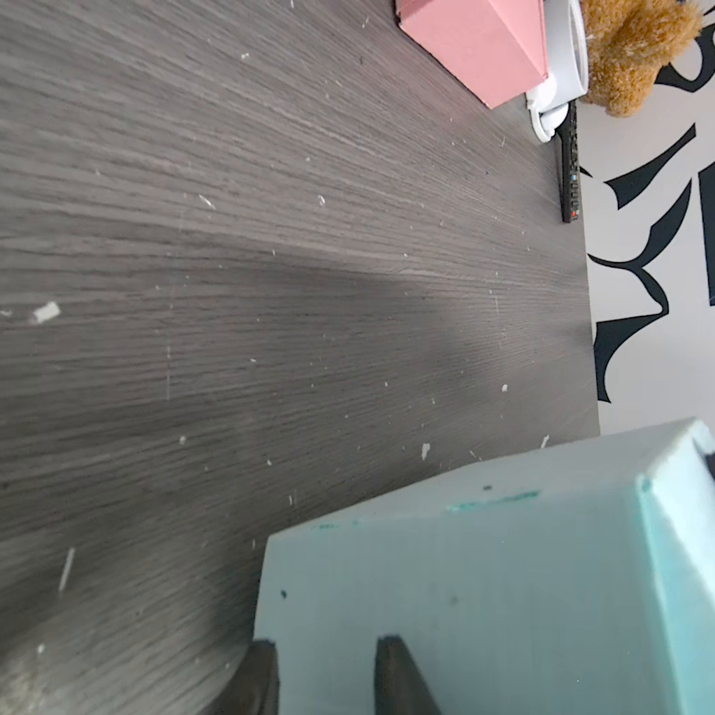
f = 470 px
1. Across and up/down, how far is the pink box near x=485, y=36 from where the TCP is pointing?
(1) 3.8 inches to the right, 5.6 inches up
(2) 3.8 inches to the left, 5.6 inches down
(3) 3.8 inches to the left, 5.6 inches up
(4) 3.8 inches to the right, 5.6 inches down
(1)
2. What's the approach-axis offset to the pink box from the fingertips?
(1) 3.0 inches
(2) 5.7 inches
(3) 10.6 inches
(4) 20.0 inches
(3)
